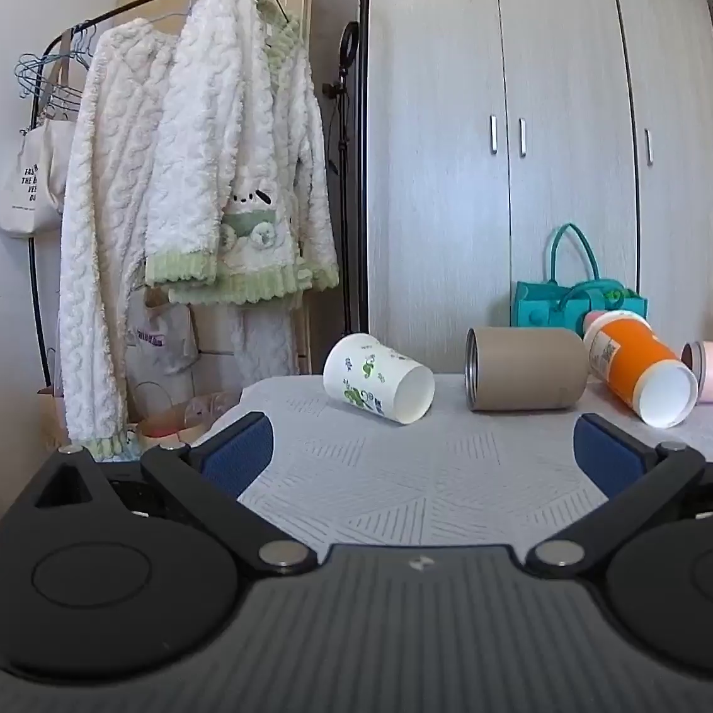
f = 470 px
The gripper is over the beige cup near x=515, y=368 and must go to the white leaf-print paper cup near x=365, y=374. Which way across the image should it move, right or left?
left
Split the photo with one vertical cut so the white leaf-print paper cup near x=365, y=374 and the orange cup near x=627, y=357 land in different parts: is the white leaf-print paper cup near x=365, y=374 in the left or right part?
left
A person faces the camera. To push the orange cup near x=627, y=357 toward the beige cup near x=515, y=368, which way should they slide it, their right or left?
right
